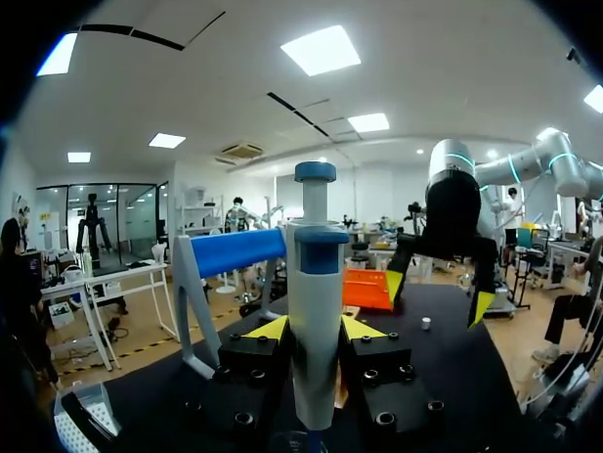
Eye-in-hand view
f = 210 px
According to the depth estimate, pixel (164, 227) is 4.8m from the camera.
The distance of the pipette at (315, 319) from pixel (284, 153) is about 4.8m.
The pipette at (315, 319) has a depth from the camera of 0.1m.
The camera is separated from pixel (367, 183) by 5.2m.
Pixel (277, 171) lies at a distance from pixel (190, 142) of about 2.9m.
